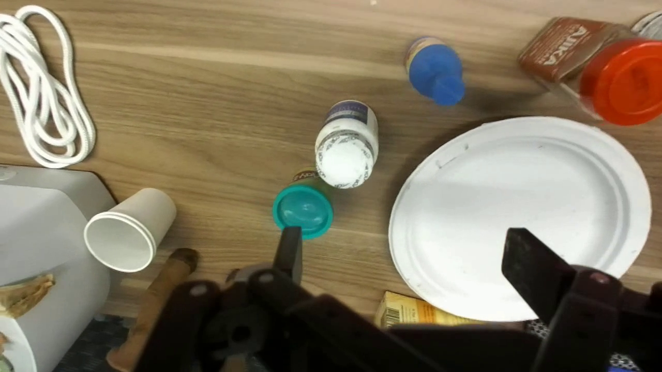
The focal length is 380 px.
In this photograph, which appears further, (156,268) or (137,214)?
(156,268)

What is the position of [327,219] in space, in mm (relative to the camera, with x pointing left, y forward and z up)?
(4, 313, -26)

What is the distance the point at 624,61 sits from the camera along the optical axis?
0.190 m

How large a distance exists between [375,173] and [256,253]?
158 millimetres

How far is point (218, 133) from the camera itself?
347 mm

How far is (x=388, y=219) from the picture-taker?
0.370m

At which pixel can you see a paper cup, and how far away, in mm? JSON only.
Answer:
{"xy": [129, 230], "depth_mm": 344}

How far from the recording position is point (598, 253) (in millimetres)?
348

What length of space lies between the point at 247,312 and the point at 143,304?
29.9 cm

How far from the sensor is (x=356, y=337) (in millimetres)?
83

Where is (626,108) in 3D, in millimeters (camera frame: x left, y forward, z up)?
(-154, 199, 42)

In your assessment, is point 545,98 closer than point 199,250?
Yes

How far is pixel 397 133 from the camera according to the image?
0.329m

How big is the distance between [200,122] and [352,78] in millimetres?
144

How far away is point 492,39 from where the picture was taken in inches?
11.33

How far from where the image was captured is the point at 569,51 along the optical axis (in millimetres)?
228

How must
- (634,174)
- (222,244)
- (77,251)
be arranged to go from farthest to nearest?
1. (222,244)
2. (77,251)
3. (634,174)

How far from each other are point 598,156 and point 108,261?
0.428 metres
